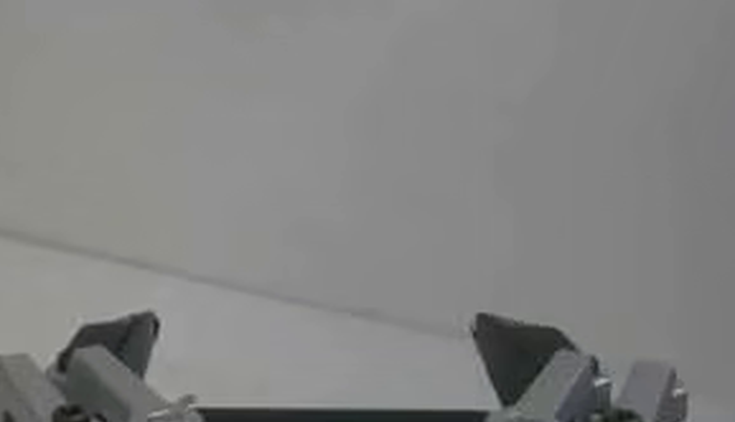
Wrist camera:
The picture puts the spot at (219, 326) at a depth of 0.520 m.
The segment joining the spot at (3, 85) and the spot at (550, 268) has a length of 0.397 m.
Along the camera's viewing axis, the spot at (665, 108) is 0.510 m out.
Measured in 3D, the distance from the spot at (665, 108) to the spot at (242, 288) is 0.296 m.
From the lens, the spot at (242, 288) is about 0.582 m away.
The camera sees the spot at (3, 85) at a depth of 0.571 m.
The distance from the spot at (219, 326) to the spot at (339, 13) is 0.210 m.
